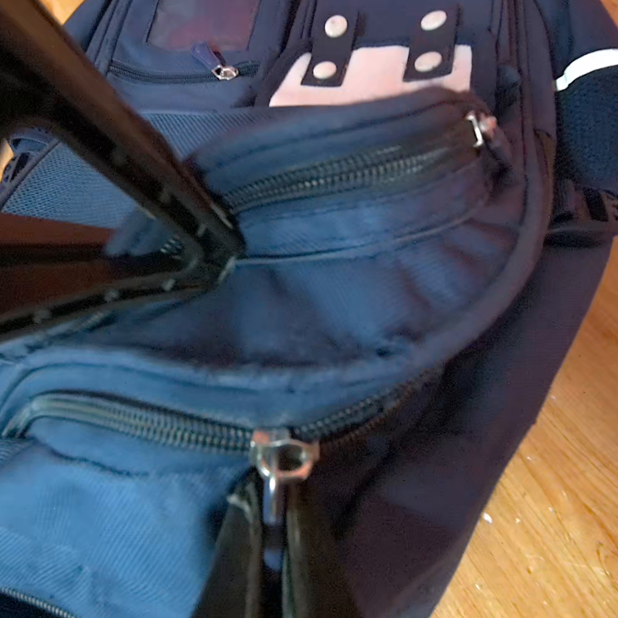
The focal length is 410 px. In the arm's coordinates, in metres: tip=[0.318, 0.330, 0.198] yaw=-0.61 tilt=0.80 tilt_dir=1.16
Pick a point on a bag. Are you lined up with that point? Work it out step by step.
Bag: at (233, 457)
Going straight down, the gripper lands at: (269, 487)
Offset right in the image ≈ -0.009 m
Offset up in the image ≈ 0.006 m
Image right, in the arm's axes = (cos(yaw), sin(yaw)) = (cos(-0.61), sin(-0.61)) = (0.820, -0.573)
Image up, in the arm's axes = (-sin(yaw), cos(yaw)) = (0.573, 0.820)
Move = offset right × image right + offset up × image up = -0.009 × (0.820, -0.573) + 0.006 × (0.573, 0.820) = (-0.004, 0.010) m
Target = tip + move = (0.318, 0.330) + (-0.004, 0.010) = (0.314, 0.340) m
Length of the move = √((-0.004)² + 0.010²) = 0.011 m
Lined up (within 0.02 m)? 0.011 < 0.02, so yes
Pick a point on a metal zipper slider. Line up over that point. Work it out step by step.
Metal zipper slider: at (224, 73)
Going straight down, the gripper lands at: (269, 487)
Offset right in the image ≈ -0.054 m
Offset up in the image ≈ 0.211 m
Image right, in the arm's axes = (cos(yaw), sin(yaw)) = (cos(-0.61), sin(-0.61)) = (0.820, -0.573)
Image up, in the arm's axes = (-sin(yaw), cos(yaw)) = (0.573, 0.820)
Move = offset right × image right + offset up × image up = -0.054 × (0.820, -0.573) + 0.211 × (0.573, 0.820) = (0.077, 0.204) m
Target = tip + move = (0.318, 0.330) + (0.077, 0.204) = (0.395, 0.534) m
Length of the move = √(0.077² + 0.204²) = 0.218 m
Lined up to begin with (within 0.02 m)? 0.218 ≥ 0.02, so no
